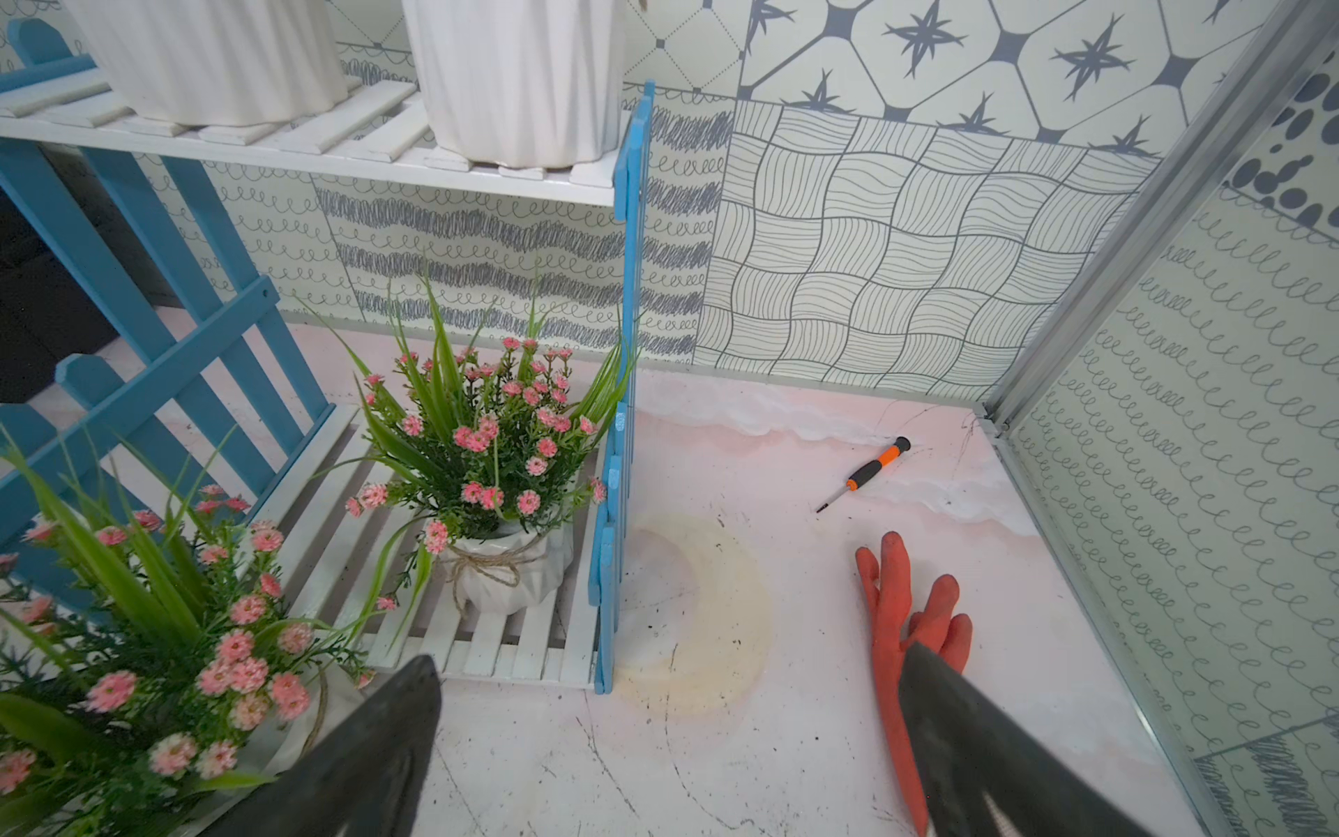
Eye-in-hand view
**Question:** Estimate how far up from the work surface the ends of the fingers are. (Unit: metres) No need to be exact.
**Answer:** I'd estimate 0.25 m.

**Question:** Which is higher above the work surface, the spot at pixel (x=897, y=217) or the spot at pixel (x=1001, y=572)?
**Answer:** The spot at pixel (x=897, y=217) is higher.

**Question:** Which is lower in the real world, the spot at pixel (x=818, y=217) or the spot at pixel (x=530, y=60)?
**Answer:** The spot at pixel (x=818, y=217) is lower.

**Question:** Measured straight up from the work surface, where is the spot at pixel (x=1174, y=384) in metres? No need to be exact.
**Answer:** It's 0.13 m up.

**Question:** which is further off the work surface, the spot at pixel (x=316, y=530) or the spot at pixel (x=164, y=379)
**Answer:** It's the spot at pixel (x=164, y=379).

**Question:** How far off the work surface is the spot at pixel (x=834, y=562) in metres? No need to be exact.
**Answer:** It's 0.00 m up.

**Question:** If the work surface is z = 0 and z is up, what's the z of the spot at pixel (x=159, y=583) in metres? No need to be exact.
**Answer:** It's 0.14 m up.

